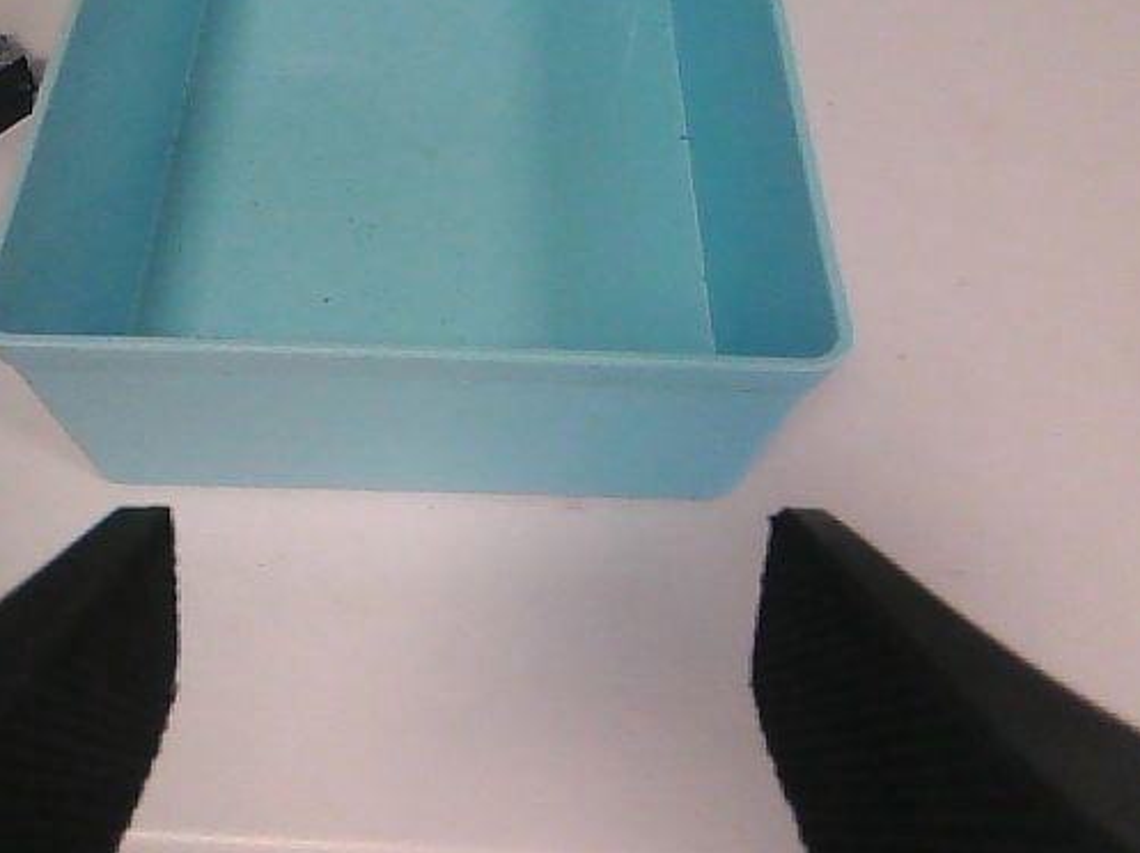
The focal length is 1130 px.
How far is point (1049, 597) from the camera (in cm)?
37.5
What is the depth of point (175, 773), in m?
0.334
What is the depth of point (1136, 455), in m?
0.404
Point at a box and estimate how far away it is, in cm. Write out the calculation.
Pixel: (407, 402)
Edges: (33, 145), (808, 145)
Size in pixels = 808 - 33 = 775 px
Real size: about 23.4 cm
Distance = focal length * real size / size in pixels = 1130 * 23.4 / 775 = 34.1 cm
